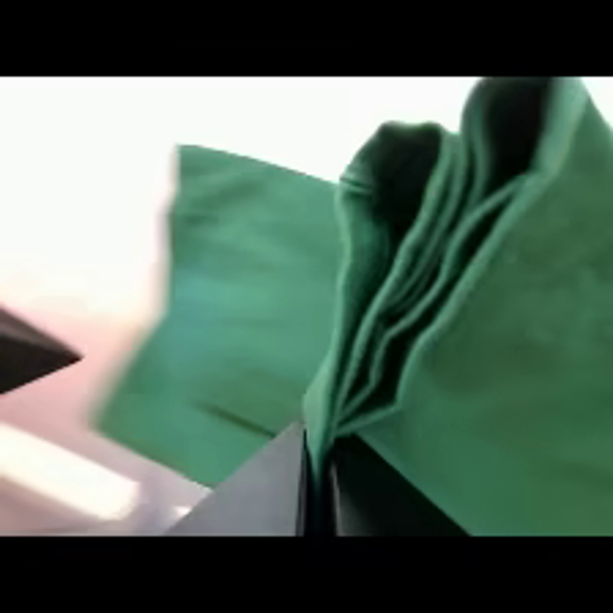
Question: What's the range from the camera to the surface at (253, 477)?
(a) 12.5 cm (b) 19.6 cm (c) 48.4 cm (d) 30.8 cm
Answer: (a)

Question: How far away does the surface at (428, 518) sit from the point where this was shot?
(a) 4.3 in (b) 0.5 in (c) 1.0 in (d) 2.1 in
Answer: (a)

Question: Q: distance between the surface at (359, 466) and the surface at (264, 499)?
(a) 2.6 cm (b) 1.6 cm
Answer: (a)

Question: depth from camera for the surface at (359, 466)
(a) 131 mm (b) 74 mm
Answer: (a)

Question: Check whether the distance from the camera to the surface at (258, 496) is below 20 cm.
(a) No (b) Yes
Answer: (b)

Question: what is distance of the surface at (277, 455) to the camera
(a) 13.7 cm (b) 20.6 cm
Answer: (a)

